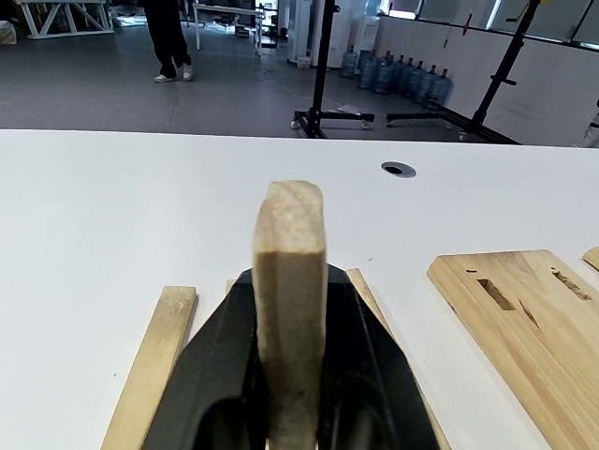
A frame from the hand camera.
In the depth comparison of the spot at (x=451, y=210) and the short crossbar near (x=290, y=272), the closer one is the short crossbar near (x=290, y=272).
